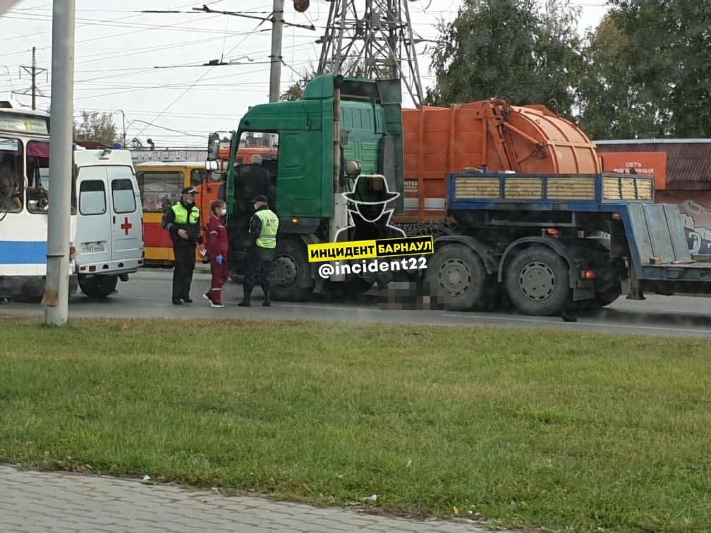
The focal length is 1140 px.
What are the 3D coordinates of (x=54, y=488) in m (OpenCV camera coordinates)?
(-1.71, 1.26, 6.44)

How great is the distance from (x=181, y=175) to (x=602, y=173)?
1230 cm

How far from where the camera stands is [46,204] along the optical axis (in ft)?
55.2

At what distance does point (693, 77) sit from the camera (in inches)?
993

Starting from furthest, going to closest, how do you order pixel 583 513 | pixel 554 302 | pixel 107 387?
pixel 554 302, pixel 107 387, pixel 583 513

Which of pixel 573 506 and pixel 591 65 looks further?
pixel 591 65

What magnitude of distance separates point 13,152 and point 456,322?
6.84 metres

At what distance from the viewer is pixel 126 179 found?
19250mm

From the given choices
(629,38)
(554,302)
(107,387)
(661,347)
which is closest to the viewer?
(107,387)

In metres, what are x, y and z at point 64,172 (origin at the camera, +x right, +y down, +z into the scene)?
(-3.33, -1.08, 12.99)

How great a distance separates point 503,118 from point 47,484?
11.8m

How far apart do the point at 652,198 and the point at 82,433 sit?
10.7 metres

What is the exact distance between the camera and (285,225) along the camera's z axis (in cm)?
1766

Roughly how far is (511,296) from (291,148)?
13.7 feet

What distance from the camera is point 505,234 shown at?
16.6 m

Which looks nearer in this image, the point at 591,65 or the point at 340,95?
the point at 340,95

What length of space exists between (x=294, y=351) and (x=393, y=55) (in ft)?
62.1

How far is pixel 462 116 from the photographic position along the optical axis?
57.6 ft

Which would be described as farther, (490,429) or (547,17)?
(547,17)

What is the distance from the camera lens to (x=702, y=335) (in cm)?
1388

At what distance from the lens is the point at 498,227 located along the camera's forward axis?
54.2 ft

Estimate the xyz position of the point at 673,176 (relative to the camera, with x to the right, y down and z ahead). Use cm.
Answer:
(689, -196, 2466)

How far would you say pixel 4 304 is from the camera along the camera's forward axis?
17.8m
